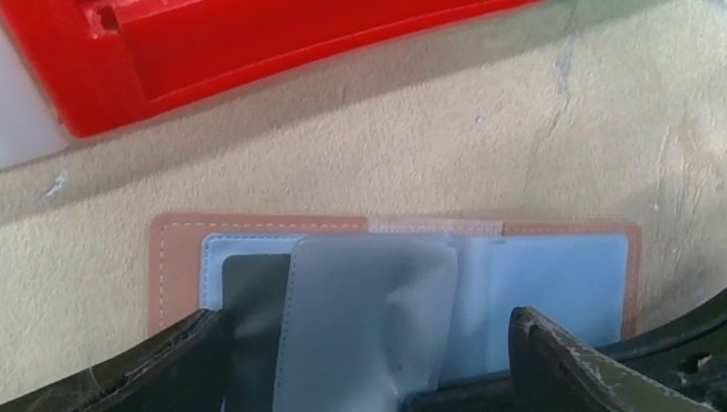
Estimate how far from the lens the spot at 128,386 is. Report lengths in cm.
Approximately 9.3 cm
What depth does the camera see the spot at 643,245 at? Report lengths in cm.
Approximately 20.9 cm
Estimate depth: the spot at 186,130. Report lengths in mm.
Approximately 153 mm
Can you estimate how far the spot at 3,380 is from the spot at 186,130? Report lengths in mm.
Approximately 74 mm
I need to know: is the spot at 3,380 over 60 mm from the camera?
Yep
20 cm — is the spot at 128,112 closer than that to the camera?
Yep
